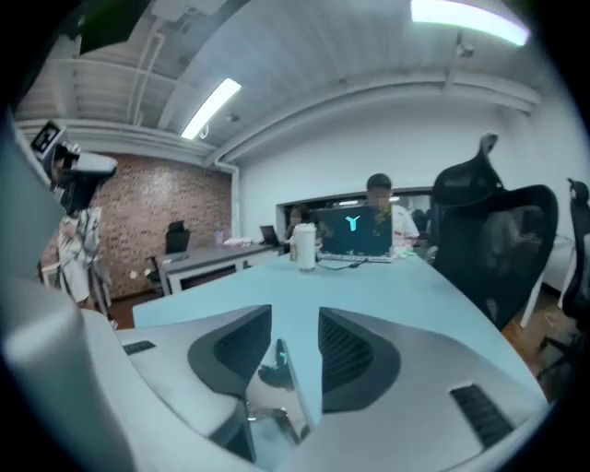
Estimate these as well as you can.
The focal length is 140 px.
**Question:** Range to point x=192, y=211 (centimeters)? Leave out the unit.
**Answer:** 220.2

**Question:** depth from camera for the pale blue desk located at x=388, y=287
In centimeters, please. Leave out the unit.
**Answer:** 35.3

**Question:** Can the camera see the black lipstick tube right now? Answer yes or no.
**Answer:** No.

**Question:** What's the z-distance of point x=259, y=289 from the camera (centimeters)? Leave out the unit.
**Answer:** 43.1

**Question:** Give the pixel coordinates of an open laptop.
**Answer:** x=355, y=232

